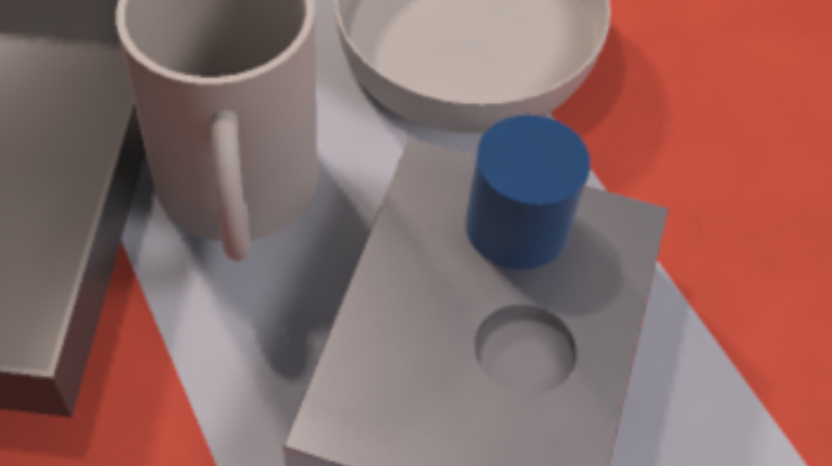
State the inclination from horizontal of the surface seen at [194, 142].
90 degrees.
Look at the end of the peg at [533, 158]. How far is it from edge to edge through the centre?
0.04 meters.
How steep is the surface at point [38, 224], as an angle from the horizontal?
0 degrees.
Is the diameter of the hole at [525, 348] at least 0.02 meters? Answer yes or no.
Yes.
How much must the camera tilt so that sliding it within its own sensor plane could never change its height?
35 degrees.
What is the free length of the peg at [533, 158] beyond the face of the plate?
0.04 meters.
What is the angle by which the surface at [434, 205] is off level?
0 degrees.
